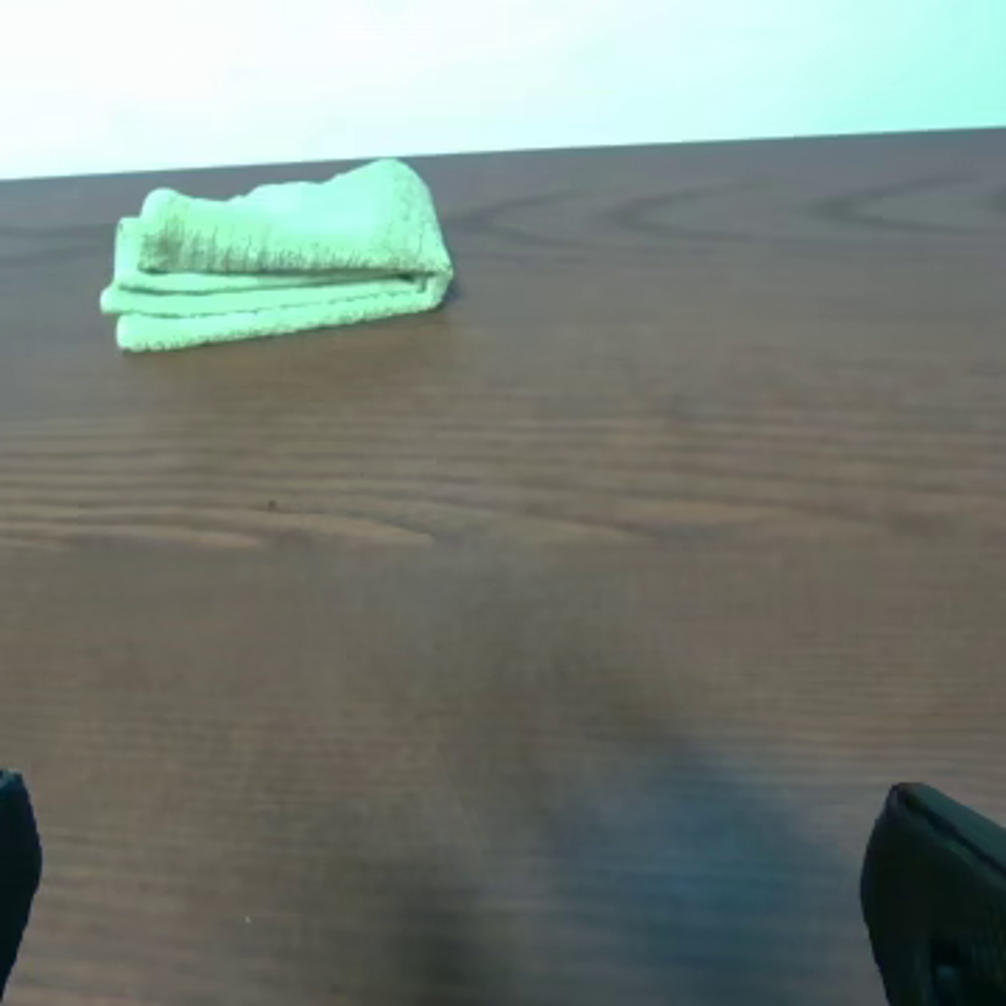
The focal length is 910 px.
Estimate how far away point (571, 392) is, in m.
0.385
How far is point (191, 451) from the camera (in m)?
0.373
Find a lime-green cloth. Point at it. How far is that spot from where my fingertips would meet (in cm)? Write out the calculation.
Where the fingertips would meet: at (433, 825), depth ~ 9.5 cm
Lime-green cloth: at (303, 255), depth ~ 41.9 cm
Forward = object depth - fingertip depth = 41.9 - 9.5 = 32.4 cm
Right of the fingertips ~ -6.3 cm
Down from the fingertips ~ -14.8 cm
Total distance = sqrt(forward**2 + right**2 + down**2) = sqrt(32.4**2 + (-6.3)**2 + (-14.8)**2) = 36.2 cm
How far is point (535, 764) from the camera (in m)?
0.256
